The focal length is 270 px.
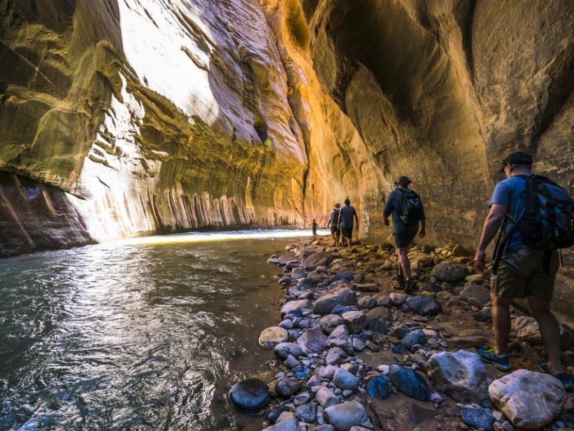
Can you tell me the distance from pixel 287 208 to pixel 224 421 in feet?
89.7

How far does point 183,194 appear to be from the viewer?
18.3m

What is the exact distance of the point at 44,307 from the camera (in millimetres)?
3576

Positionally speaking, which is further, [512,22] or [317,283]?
[317,283]

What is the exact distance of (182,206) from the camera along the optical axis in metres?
17.9

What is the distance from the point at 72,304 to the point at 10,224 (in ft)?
21.6

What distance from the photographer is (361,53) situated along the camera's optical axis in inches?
244

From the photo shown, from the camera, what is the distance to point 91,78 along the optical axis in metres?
10.9

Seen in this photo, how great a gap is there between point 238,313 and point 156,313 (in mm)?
1011

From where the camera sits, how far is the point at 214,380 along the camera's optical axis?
6.84 ft

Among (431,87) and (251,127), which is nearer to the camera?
(431,87)

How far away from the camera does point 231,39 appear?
77.2 feet

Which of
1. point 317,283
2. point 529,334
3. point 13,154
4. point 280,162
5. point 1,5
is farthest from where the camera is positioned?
point 280,162

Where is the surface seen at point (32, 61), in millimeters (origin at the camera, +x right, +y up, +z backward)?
(-7567, 4568, -8160)

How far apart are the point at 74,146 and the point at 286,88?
23.9 metres

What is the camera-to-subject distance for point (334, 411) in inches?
63.2

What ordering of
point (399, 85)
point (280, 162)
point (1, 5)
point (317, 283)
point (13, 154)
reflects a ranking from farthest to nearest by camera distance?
point (280, 162) > point (13, 154) > point (1, 5) > point (399, 85) > point (317, 283)

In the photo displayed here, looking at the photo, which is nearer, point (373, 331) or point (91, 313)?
point (373, 331)

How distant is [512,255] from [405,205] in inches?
83.4

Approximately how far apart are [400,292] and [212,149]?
18.1 meters

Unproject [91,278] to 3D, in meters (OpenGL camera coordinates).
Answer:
(-3.68, -1.18, -5.16)

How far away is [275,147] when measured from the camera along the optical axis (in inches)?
1002

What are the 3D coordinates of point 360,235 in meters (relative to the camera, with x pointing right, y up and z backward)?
(2.41, -0.65, -8.78)
